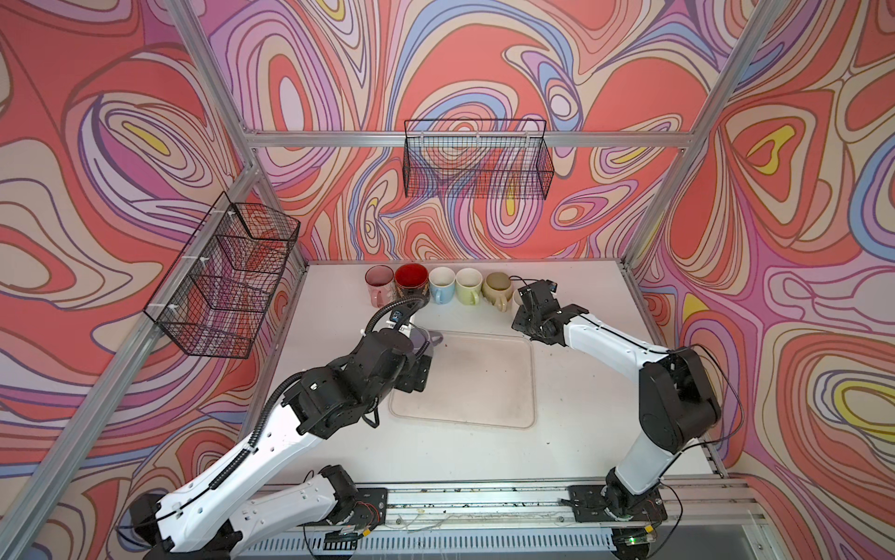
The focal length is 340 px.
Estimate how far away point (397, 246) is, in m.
1.219
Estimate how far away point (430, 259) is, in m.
1.274
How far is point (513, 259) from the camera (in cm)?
126.8
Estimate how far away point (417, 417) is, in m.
0.873
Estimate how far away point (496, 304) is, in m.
1.066
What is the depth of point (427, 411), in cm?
89.6
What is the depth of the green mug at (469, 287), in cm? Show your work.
Real span ≈ 11.9 cm
Edge pixels: (469, 268), (469, 306)
Span in the image = 306 - 268 = 38 px
Distance = focal length * real span / span in the image = 340 * 11.9 / 38 = 106.5 cm
